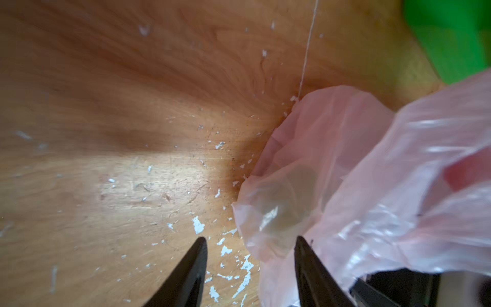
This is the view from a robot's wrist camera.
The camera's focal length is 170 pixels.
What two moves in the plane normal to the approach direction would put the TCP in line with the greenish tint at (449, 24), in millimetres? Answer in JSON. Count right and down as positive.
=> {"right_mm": 237, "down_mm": -119}
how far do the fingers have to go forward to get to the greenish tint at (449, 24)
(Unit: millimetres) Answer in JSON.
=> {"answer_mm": 178}
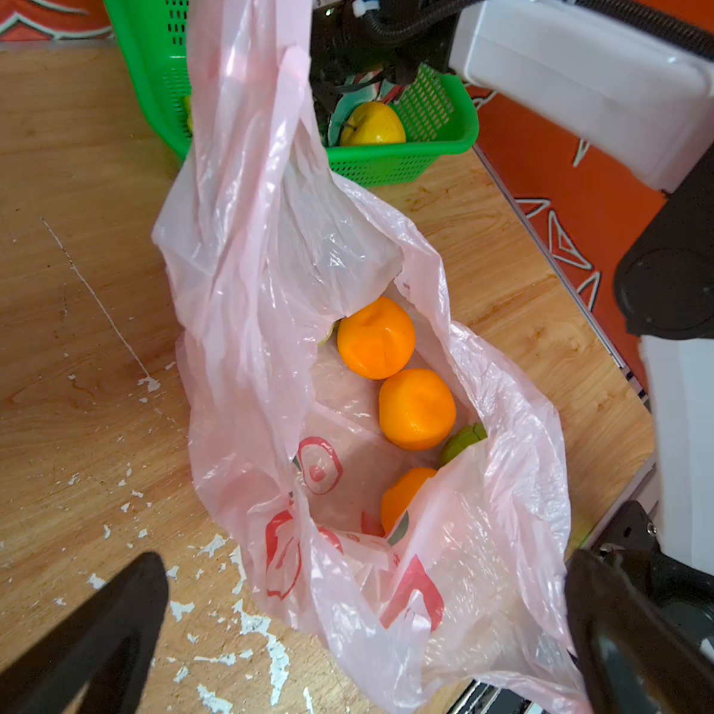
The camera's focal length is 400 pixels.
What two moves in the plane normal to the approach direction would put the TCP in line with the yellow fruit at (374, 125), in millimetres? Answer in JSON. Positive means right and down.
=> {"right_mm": 18, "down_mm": -93}
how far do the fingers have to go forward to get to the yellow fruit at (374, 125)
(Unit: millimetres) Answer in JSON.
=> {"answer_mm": 432}
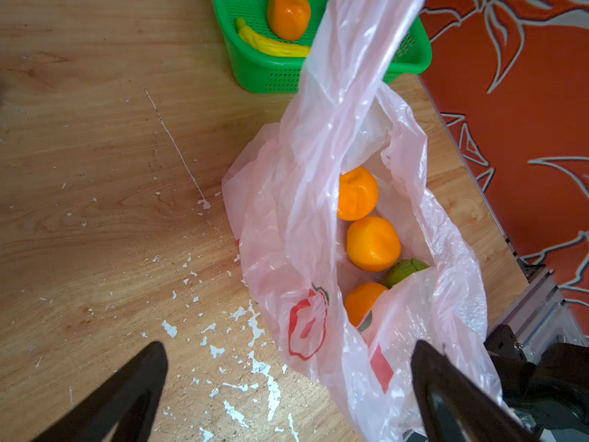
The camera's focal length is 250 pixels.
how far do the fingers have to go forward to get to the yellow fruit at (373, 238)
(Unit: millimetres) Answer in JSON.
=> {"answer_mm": 225}
